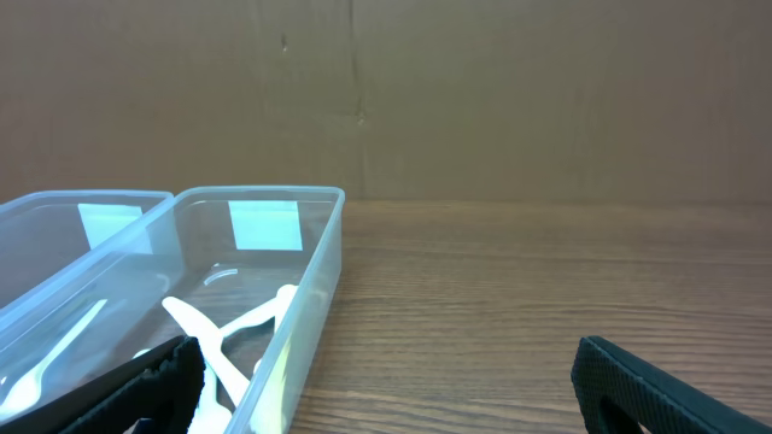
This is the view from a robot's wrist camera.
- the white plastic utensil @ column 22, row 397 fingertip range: 36.6 cm
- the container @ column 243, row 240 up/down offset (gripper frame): down 15.0 cm
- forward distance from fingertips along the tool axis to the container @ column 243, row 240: 33.8 cm
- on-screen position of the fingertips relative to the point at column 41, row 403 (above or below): above
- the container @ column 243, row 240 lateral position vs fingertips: left 16.9 cm
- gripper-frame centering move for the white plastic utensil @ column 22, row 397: left 28.2 cm / down 18.4 cm
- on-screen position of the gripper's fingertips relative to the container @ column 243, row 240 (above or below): below
